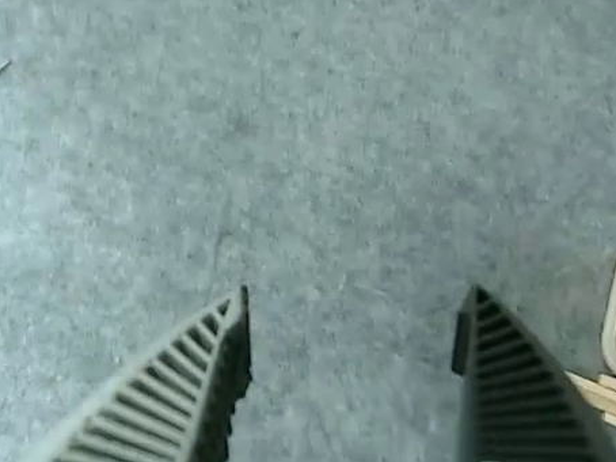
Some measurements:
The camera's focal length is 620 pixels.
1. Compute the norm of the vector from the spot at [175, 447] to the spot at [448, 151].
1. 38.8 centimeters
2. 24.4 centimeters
2.
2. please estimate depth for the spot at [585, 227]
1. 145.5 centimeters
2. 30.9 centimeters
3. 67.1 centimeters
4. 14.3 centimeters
2.
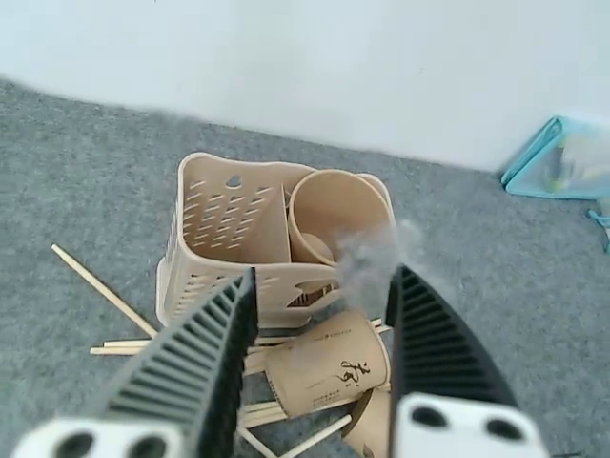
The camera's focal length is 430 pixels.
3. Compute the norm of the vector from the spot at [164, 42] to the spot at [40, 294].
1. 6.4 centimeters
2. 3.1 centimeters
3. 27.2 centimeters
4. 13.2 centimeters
3.
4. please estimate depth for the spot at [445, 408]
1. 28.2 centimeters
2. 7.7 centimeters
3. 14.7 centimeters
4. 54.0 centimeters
2.
